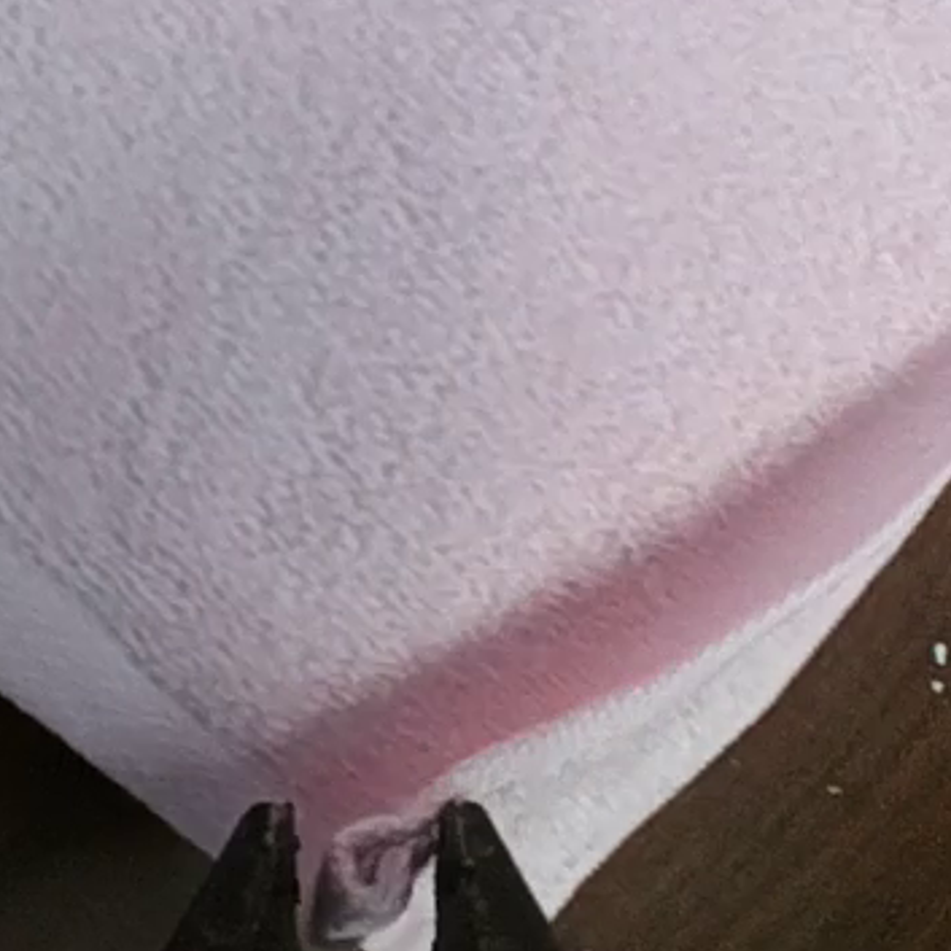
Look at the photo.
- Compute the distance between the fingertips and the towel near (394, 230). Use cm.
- 7.0 cm
